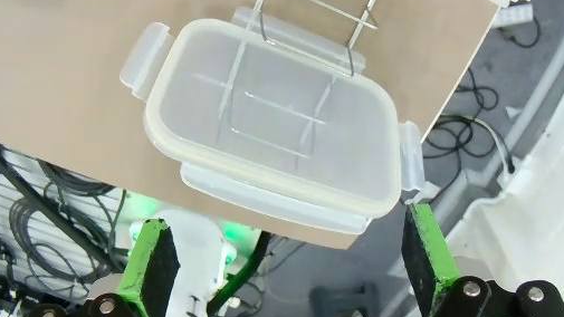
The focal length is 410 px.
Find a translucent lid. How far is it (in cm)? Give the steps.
Pixel: (276, 119)
Endpoints: (158, 75), (398, 160)
Apparent size = √((398 - 158)² + (160 - 75)²) = 255 px
True size ≈ 18.1 cm
Distance = focal length × true size / apparent size = 410 × 18.1 / 255 = 29.1 cm
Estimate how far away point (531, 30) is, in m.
1.271
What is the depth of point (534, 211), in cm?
131.8
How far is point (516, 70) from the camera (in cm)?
135.5
